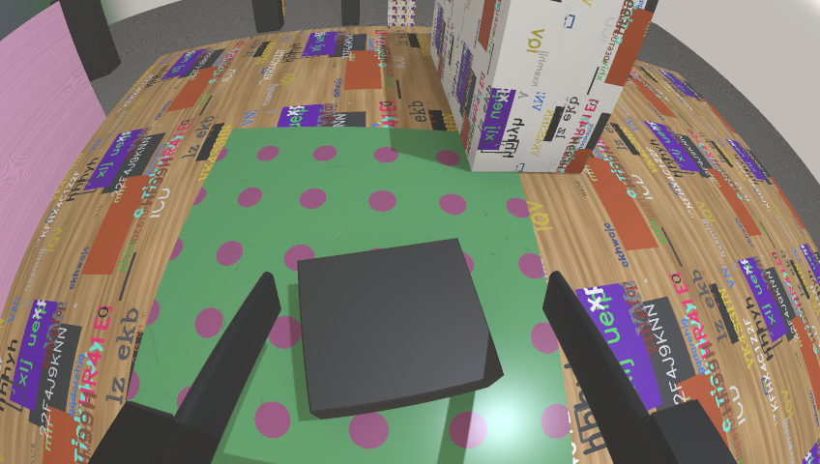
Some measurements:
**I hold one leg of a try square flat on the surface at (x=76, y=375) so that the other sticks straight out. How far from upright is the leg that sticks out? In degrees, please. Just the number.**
0

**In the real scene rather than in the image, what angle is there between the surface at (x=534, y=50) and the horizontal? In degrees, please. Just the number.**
90

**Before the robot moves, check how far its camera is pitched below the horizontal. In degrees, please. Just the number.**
53

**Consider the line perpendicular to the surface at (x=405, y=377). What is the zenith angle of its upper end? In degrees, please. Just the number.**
0

